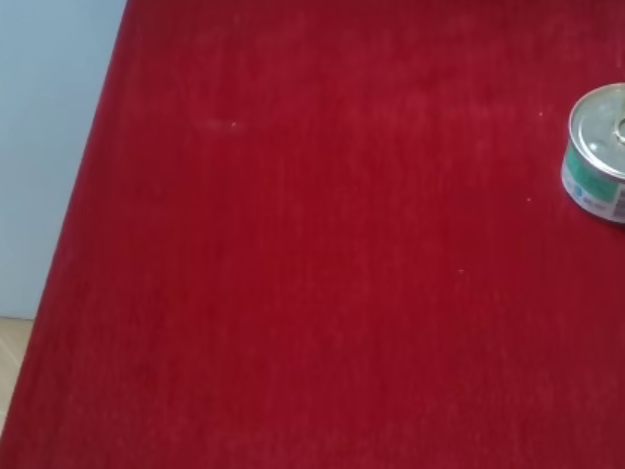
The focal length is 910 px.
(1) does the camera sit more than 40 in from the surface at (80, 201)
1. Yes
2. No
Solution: 2. No
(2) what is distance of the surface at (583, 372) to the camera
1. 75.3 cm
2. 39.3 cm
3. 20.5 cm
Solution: 2. 39.3 cm
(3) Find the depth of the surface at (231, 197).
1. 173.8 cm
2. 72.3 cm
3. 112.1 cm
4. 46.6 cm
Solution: 4. 46.6 cm
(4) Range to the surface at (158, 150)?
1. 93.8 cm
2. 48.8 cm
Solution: 2. 48.8 cm
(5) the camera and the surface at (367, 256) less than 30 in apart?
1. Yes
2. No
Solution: 1. Yes
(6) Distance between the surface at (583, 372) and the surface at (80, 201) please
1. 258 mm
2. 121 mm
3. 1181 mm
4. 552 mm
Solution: 1. 258 mm
